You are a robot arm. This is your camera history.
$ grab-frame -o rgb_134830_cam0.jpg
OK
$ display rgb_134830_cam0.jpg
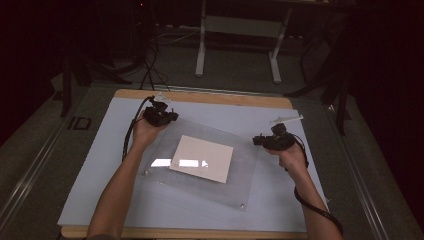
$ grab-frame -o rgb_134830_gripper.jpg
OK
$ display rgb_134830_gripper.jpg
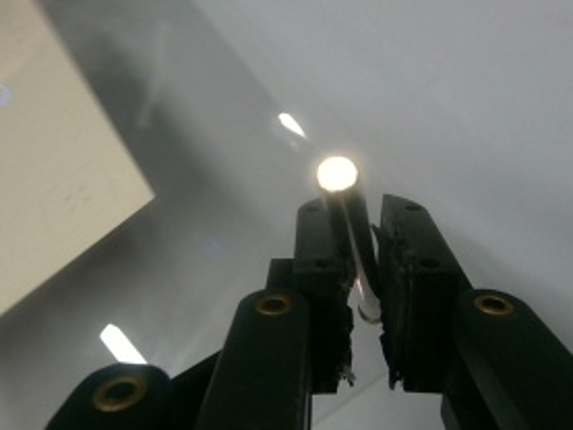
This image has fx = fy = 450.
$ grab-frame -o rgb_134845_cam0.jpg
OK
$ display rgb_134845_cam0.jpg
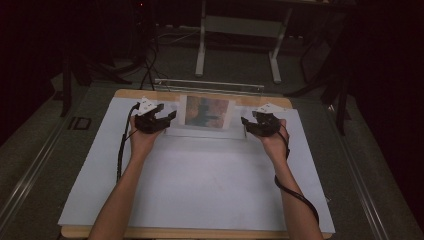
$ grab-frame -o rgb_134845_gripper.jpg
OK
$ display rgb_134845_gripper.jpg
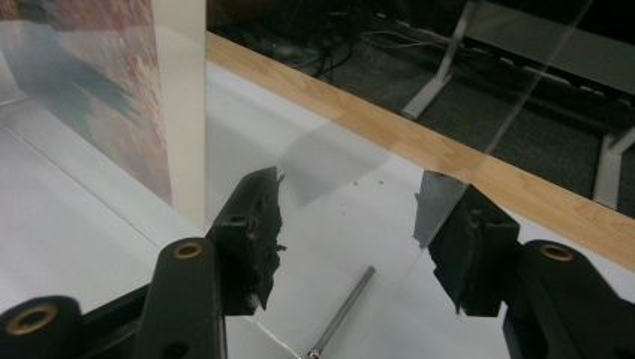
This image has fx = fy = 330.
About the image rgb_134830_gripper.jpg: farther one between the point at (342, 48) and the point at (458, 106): The point at (342, 48).
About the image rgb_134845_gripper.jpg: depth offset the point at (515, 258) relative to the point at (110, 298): -116 mm.
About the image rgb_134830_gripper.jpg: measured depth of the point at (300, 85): 239 mm.
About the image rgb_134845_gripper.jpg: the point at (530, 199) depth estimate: 291 mm.
